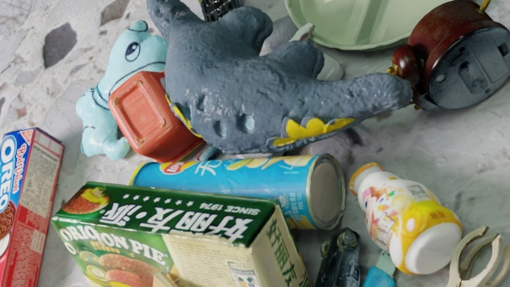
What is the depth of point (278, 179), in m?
0.710
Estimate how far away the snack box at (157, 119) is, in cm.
81.9
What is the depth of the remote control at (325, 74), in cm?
77.9
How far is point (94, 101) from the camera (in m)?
0.881
